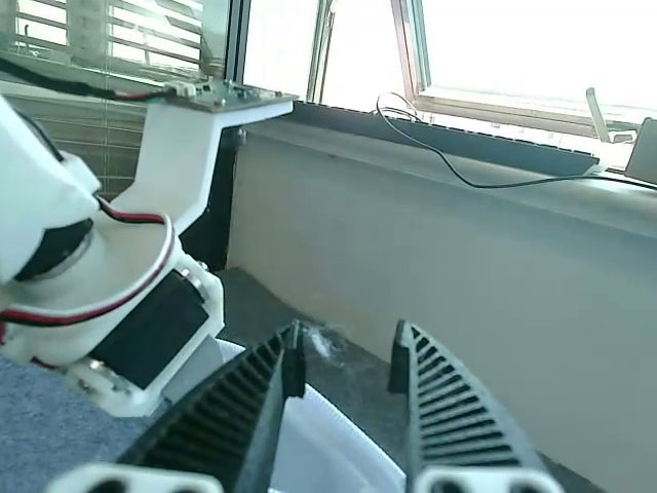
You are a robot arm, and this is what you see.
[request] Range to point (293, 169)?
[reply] about 65.7 centimetres
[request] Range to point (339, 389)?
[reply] about 51.8 centimetres
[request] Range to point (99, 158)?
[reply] about 64.3 centimetres
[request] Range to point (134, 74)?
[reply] about 65.7 centimetres
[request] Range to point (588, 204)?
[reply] about 37.6 centimetres
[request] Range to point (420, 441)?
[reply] about 8.3 centimetres
